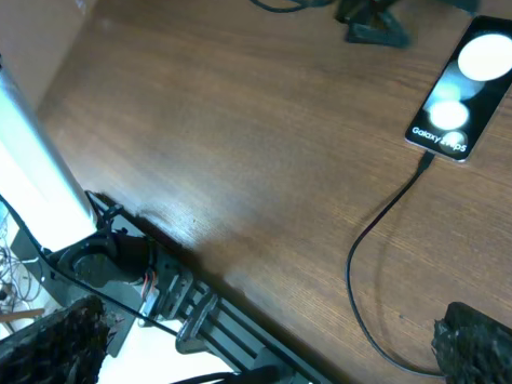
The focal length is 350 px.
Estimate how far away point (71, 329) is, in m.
0.08
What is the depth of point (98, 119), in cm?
68.8
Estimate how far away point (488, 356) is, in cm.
7.5
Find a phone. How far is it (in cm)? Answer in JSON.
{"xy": [497, 43], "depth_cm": 38.3}
